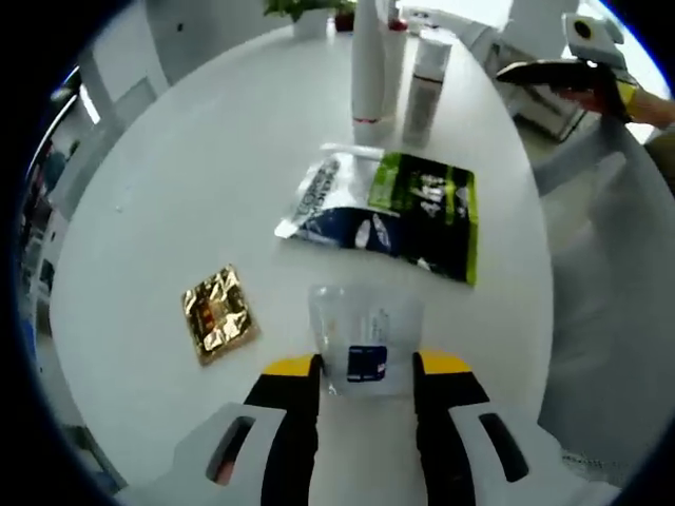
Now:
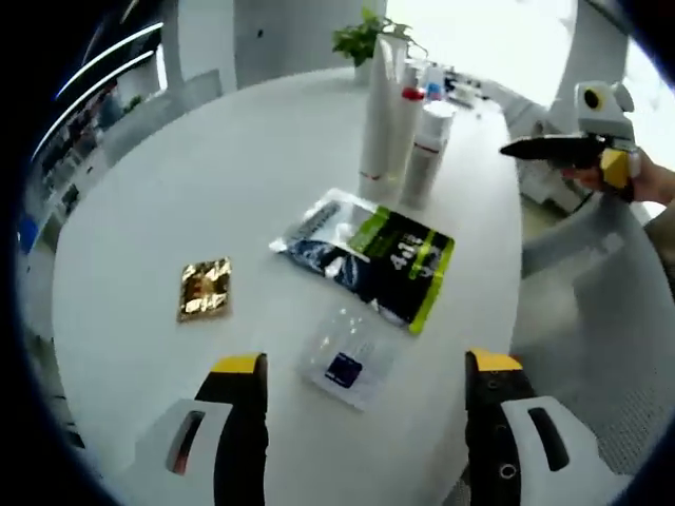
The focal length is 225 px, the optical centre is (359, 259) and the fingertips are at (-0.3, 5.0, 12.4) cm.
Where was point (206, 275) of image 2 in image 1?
[211, 297]
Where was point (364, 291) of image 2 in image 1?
[405, 252]
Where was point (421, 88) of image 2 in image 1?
[401, 18]
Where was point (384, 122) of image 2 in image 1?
[376, 60]
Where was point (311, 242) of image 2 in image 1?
[325, 212]
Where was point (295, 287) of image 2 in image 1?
[325, 272]
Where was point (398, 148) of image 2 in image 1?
[390, 85]
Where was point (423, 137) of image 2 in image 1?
[424, 68]
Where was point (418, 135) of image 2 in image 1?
[418, 66]
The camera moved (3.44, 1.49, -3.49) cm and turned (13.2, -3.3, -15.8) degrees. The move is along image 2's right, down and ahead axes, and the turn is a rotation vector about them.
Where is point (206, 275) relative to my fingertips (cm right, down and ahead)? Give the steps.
Same point in image 1: (211, 297)
Lens distortion: too large to triangulate
Depth ≈ 18.5 cm
Right of the camera ≈ -15.2 cm
Down from the camera ≈ 1.7 cm
From the fingertips = (right, down, depth) - fingertips = (-15.2, 1.7, 18.5) - (-0.3, 5.0, 12.4) = (-14.9, -3.3, 6.1) cm
Between the fingers? no
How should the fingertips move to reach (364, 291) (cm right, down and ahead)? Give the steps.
Same point in image 1: (405, 252)
Lens distortion: small
Without the rotation = (405, 252) rotated by (-13.2, 3.3, 15.8) degrees = (413, 319)
Parallax in x = 413 - 364 = 49 px
Pixels from centre = 413 - 359 = 54 px
Depth = (focal length · move right - pixels from centre · move ahead) / parallax = (225 · 3.44 - 54 · (-3.49)) / 49 = (774 - (-188.46)) / 49 = 962.46 / 49 = 19.6 cm
Right of the camera = (x - centre x) · depth / focal length = (364 - 359) · 19.6 / 225 = 0.4 cm
Down from the camera = (y - centre y) · depth / focal length = (291 - 259) · 19.6 / 225 = 2.8 cm
From the fingertips = (right, down, depth) - fingertips = (0.4, 2.8, 19.6) - (-0.3, 5.0, 12.4) = (0.7, -2.2, 7.2) cm
Between the fingers? no
